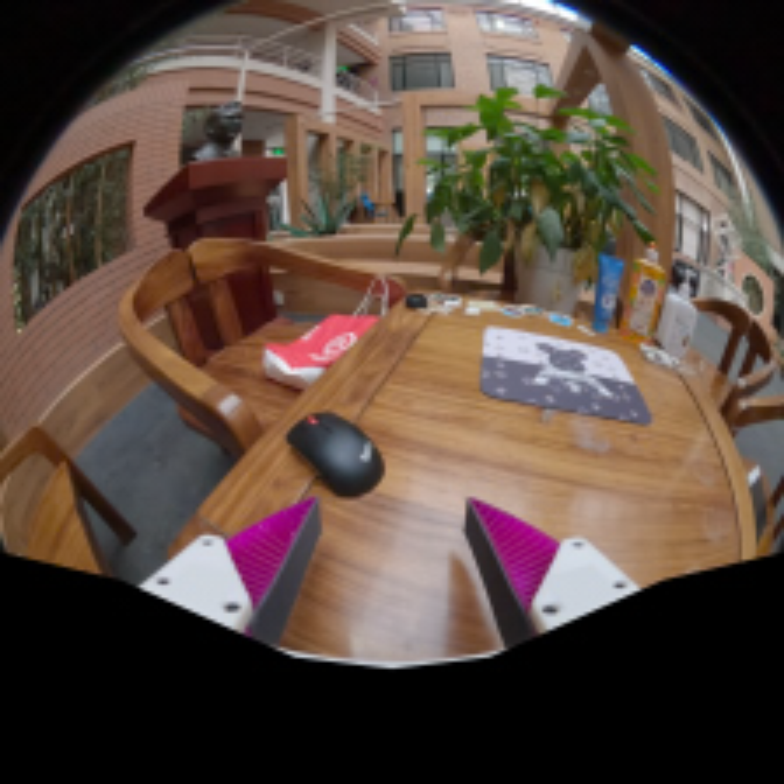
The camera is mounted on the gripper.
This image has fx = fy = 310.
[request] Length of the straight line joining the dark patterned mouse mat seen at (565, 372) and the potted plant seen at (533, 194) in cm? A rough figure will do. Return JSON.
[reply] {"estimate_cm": 70}
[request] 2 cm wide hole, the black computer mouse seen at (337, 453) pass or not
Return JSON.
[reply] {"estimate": false}
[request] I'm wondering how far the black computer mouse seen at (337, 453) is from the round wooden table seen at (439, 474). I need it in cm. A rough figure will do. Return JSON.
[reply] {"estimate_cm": 9}
